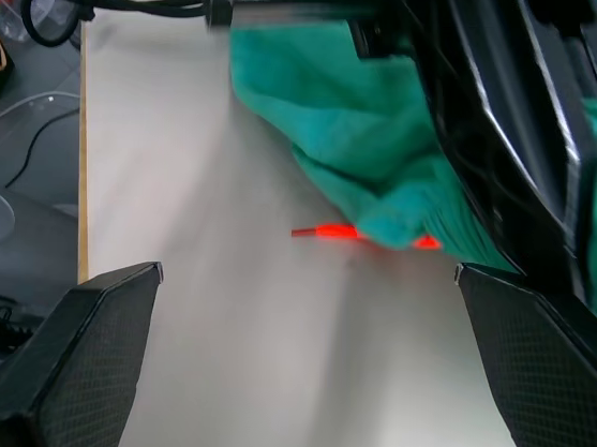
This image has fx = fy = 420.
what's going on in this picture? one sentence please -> a robot gripper's two dark fingers are over a pale tabletop where a crumpled green cloth partly covers a thin bright orange-red object, with black equipment and cables around it.
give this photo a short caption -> green cloth on a white table
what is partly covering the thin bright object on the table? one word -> cloth
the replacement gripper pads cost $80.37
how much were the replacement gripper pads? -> $80.37
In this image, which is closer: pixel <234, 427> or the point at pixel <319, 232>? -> pixel <234, 427>
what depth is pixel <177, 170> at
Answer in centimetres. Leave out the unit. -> 20.7
